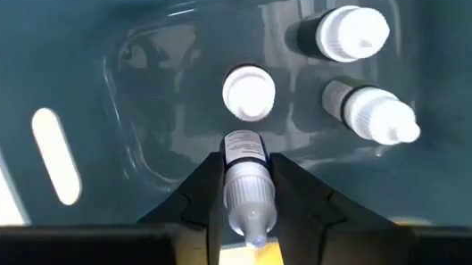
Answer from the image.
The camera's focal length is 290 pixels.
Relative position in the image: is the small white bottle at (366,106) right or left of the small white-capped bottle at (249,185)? Right
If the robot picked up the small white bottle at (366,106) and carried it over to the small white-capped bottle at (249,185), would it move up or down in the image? Down
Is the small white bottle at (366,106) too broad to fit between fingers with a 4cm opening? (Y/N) N
